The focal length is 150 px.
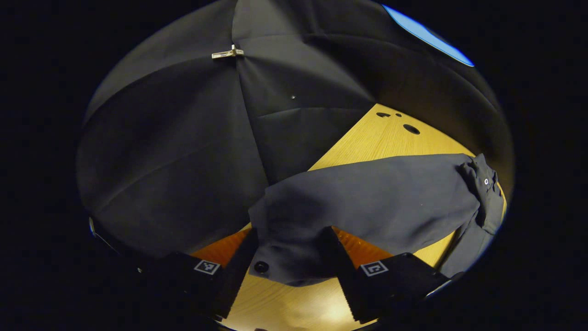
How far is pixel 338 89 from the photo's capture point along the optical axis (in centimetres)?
41.9

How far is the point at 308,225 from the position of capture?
15.4 cm

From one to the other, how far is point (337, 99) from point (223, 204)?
0.619m

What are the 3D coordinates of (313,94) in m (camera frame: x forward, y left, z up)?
(0.444, -0.068, 0.290)

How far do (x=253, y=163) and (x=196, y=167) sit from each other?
20.9cm

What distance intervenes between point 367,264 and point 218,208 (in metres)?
0.573

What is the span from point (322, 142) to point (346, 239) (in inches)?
19.58

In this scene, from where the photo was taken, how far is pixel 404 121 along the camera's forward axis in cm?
34.7

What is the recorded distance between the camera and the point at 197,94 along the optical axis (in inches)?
11.61

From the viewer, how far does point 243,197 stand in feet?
1.859

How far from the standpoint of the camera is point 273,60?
0.335 m

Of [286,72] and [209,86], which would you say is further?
[286,72]

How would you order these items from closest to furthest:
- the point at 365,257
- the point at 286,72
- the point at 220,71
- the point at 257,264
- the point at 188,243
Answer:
the point at 365,257
the point at 257,264
the point at 220,71
the point at 286,72
the point at 188,243

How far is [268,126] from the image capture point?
489 millimetres

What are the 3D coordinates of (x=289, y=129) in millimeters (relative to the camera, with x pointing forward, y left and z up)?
(524, 18, 165)

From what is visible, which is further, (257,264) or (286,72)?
(286,72)

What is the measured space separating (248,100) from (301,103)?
18.1 cm

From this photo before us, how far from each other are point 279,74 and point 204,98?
24.5 cm

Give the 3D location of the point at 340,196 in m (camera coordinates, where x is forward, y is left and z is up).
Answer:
(0.174, -0.057, -0.038)

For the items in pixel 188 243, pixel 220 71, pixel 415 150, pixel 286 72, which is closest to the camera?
pixel 415 150

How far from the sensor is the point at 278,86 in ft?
1.338

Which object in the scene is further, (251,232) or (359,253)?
(251,232)

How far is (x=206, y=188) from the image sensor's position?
1.485ft
